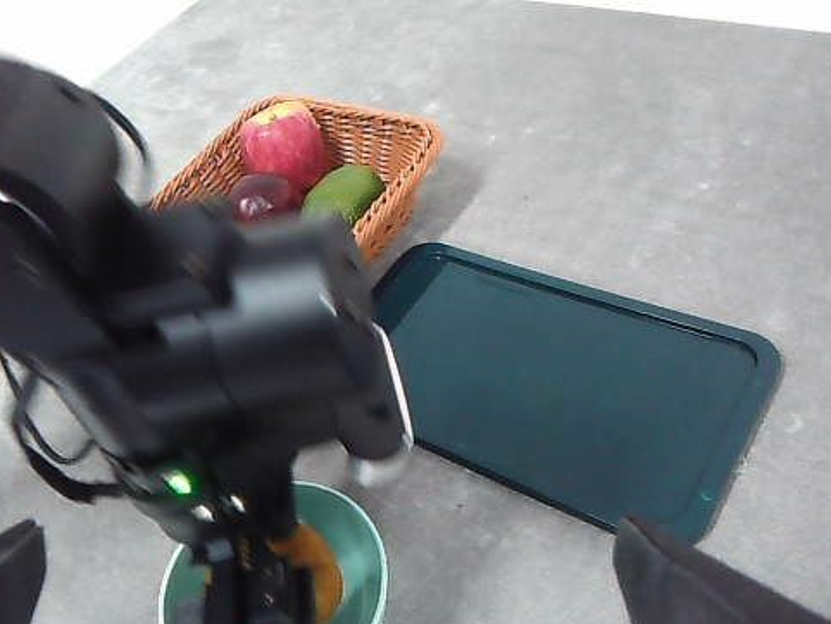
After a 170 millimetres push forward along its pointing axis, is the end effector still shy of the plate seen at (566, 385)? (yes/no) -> yes
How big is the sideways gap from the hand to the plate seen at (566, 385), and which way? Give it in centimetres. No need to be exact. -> right by 15 centimetres
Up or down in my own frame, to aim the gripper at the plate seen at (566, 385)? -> down
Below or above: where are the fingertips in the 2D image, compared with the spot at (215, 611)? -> above
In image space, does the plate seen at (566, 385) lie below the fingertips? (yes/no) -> no
